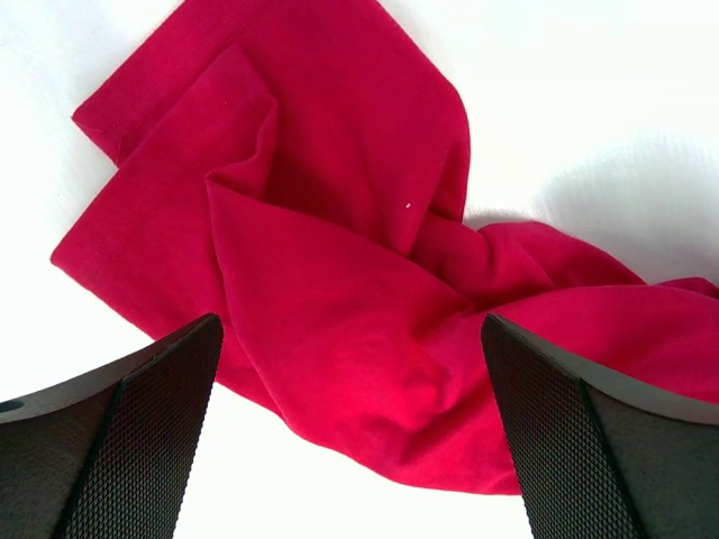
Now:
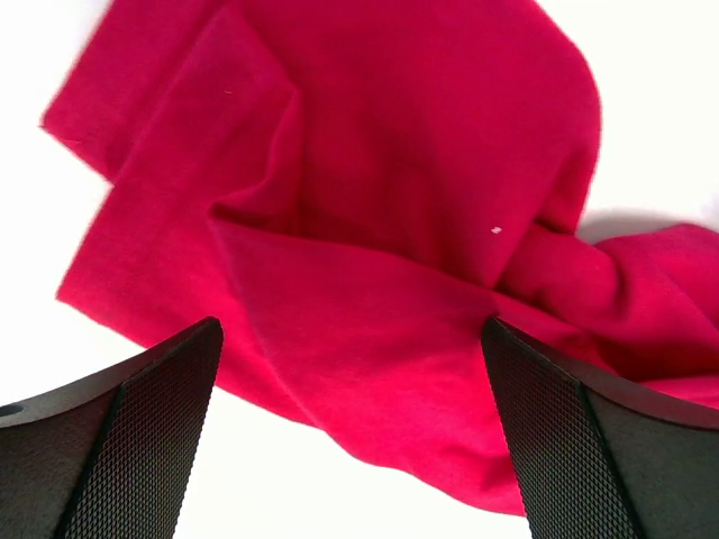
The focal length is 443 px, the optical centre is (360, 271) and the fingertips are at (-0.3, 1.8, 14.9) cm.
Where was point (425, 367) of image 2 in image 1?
[360, 327]
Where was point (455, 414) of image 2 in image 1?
[380, 379]
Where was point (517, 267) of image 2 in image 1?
[423, 244]
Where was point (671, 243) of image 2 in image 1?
[524, 228]
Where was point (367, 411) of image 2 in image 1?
[310, 375]
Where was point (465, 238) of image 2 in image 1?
[387, 215]
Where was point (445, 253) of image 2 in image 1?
[373, 226]
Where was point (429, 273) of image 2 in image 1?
[365, 242]
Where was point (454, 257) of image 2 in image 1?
[379, 230]
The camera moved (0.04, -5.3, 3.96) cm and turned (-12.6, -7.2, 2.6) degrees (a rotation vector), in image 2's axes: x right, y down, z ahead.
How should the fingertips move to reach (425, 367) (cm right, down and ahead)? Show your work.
In image 1: (360, 327)
Lens distortion: small
With the camera's turn undone = (360, 327) rotated by (12.6, 7.2, -2.6) degrees = (416, 228)
Disparity in y = 228 − 367 = -139 px
Pixels from centre = 228 − 271 = -43 px
Depth = (focal length × move down − pixels from centre × move ahead) ÷ disparity = (443 × (-5.3) − (-43) × 3.96) ÷ (-139) = (-2347.9 − (-170.28)) ÷ (-139) = -2177.62 ÷ (-139) = 15.7 cm
Right of the camera = (x − centre x) × depth ÷ focal length = (425 − 360) × 15.7 ÷ 443 = 2.3 cm
Down from the camera = (y − centre y) × depth ÷ focal length = (367 − 271) × 15.7 ÷ 443 = 3.4 cm
Offset = (right, down, depth) − fingertips = (2.3, 3.4, 15.7) − (-0.3, 1.8, 14.9) = (2.6, 1.6, 0.8) cm
Would the fingertips close on that exact spot? maybe
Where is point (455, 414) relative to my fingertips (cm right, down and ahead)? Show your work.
In image 1: (380, 379)
Lens distortion: small
With the camera's turn undone = (380, 379) rotated by (12.6, 7.2, -2.6) degrees = (438, 278)
Disparity in y = 278 − 414 = -136 px
Pixels from centre = 278 − 271 = 7 px
Depth = (focal length × move down − pixels from centre × move ahead) ÷ disparity = (443 × (-5.3) − 7 × 3.96) ÷ (-136) = (-2347.9 − 27.72) ÷ (-136) = -2375.62 ÷ (-136) = 17.5 cm
Right of the camera = (x − centre x) × depth ÷ focal length = (455 − 360) × 17.5 ÷ 443 = 3.8 cm
Down from the camera = (y − centre y) × depth ÷ focal length = (414 − 271) × 17.5 ÷ 443 = 5.6 cm
Offset = (right, down, depth) − fingertips = (3.8, 5.6, 17.5) − (-0.3, 1.8, 14.9) = (4.1, 3.8, 2.6) cm
Would the fingertips close on that exact spot? no
